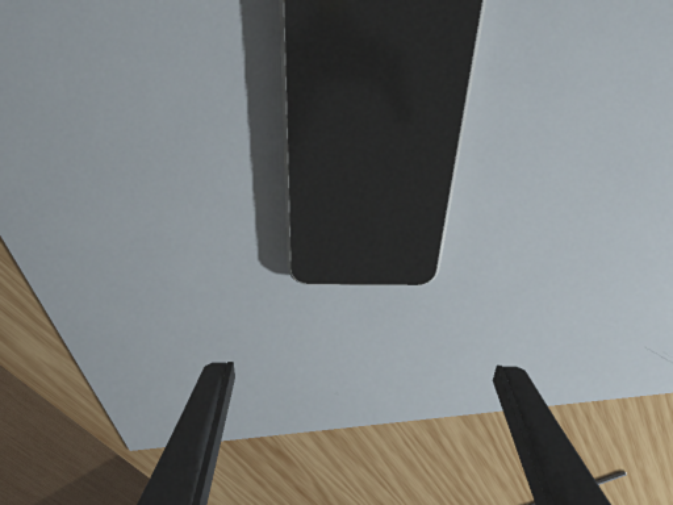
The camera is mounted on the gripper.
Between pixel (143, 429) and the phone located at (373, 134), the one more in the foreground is the phone located at (373, 134).
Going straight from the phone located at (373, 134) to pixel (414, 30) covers 4 centimeters.
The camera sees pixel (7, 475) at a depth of 186 centimeters.
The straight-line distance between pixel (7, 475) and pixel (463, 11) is 230 centimeters.
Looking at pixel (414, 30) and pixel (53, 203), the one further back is pixel (53, 203).
